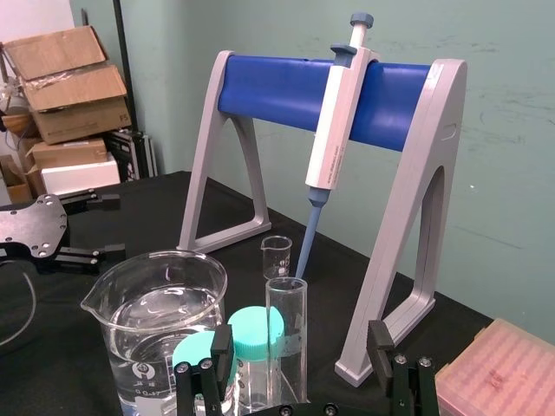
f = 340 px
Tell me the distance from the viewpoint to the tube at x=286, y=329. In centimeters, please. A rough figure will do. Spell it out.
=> Fourteen centimetres.
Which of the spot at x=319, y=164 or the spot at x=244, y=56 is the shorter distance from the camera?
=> The spot at x=319, y=164.
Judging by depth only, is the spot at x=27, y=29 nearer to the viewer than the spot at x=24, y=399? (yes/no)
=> No.
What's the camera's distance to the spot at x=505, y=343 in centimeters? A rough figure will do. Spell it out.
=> Twenty-nine centimetres.
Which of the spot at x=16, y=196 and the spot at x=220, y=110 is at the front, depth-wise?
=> The spot at x=220, y=110.
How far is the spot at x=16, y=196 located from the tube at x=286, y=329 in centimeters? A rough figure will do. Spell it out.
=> Two hundred twenty-one centimetres.
